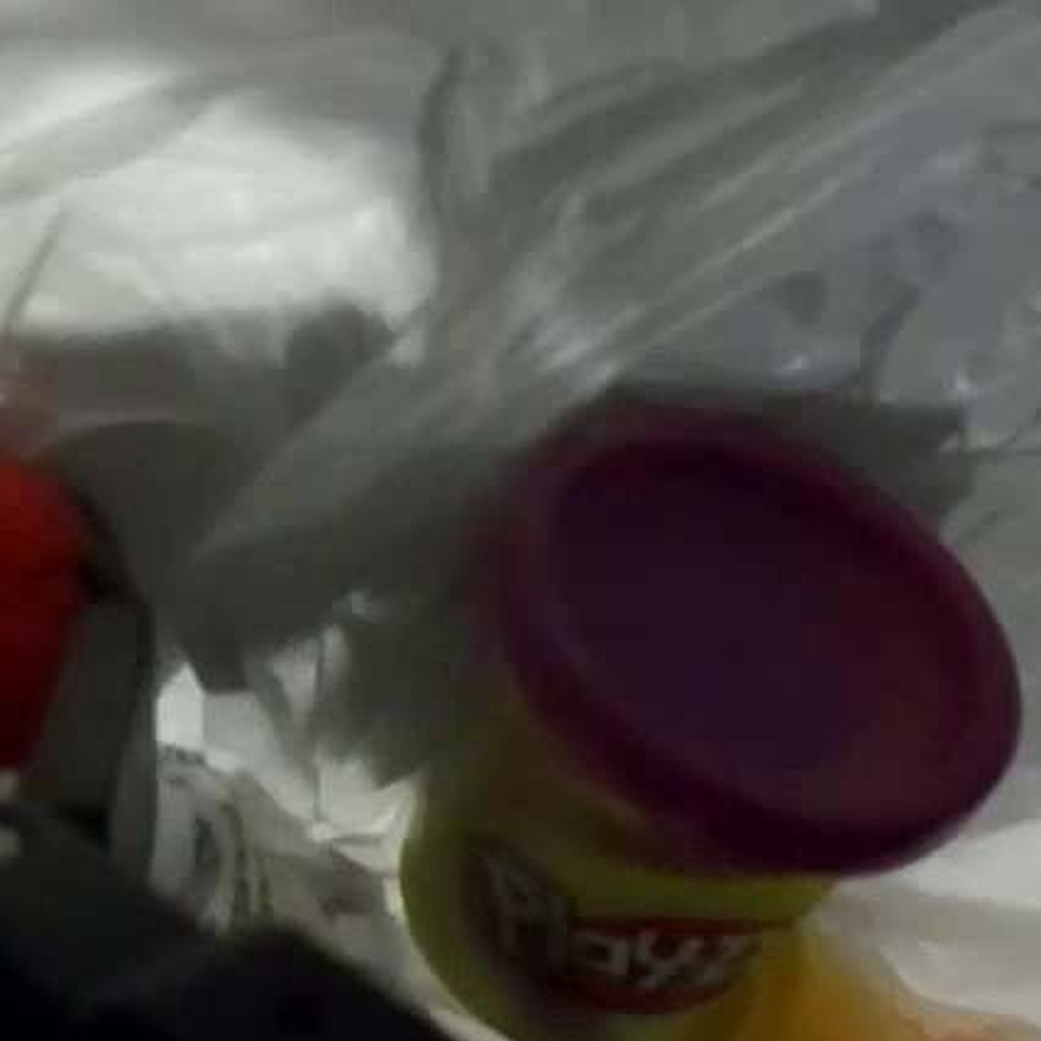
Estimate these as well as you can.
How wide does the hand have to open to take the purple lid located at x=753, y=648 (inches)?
2.0
